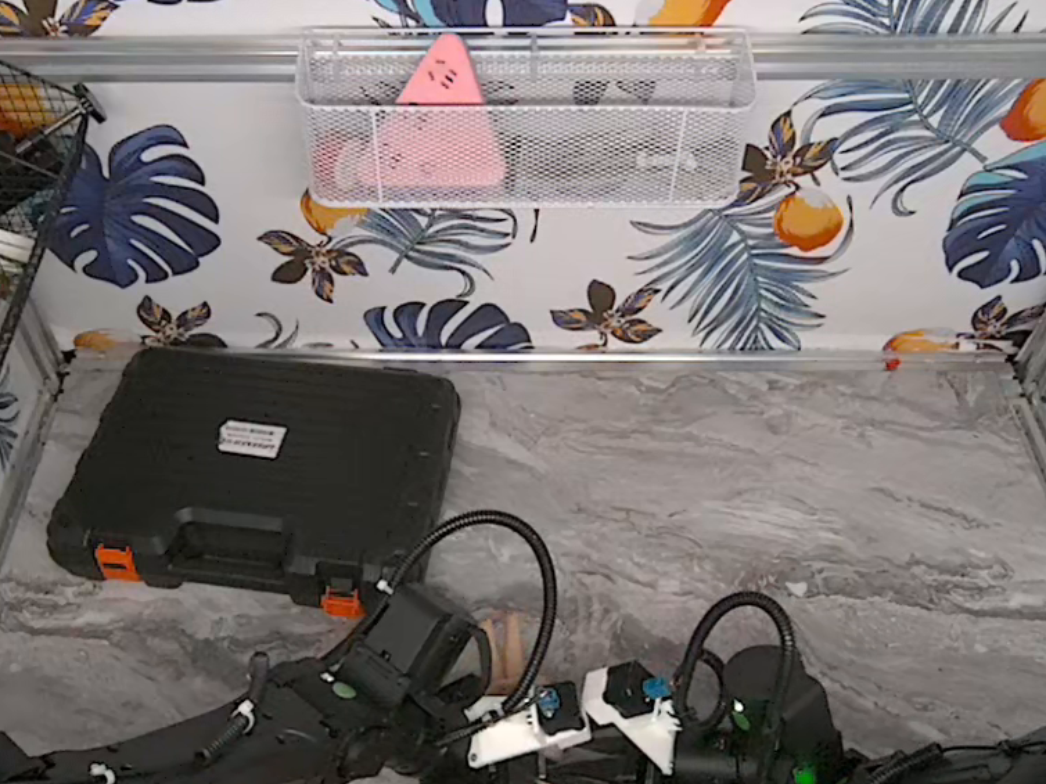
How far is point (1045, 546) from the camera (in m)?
1.08
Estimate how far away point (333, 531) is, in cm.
99.8
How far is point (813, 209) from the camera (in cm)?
111.6
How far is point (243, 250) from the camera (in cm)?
116.3
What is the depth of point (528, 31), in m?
0.95
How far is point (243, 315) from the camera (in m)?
1.25
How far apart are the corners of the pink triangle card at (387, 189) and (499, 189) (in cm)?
10.0
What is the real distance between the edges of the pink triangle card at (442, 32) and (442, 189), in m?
0.14
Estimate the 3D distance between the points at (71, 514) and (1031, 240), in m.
1.07
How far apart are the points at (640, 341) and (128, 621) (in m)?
0.67
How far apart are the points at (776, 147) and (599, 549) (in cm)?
44.8
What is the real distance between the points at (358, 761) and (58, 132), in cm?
65.7
